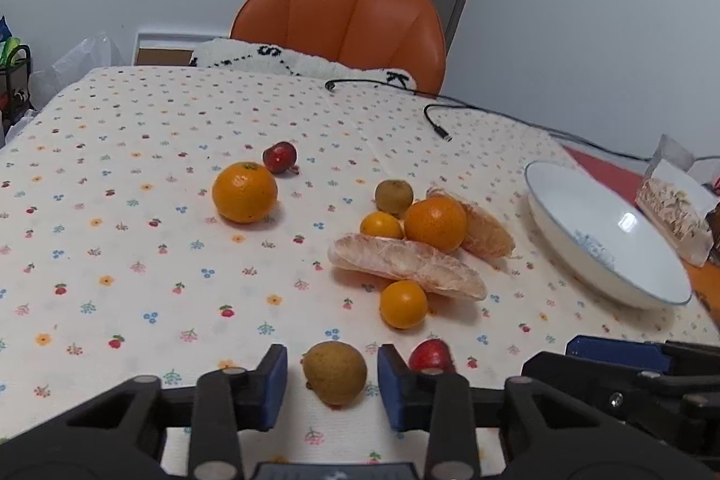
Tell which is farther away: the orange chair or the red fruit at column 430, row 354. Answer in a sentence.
That's the orange chair.
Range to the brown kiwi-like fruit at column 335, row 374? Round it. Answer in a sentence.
I'd say 16 cm.
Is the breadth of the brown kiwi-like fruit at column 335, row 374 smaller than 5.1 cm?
Yes.
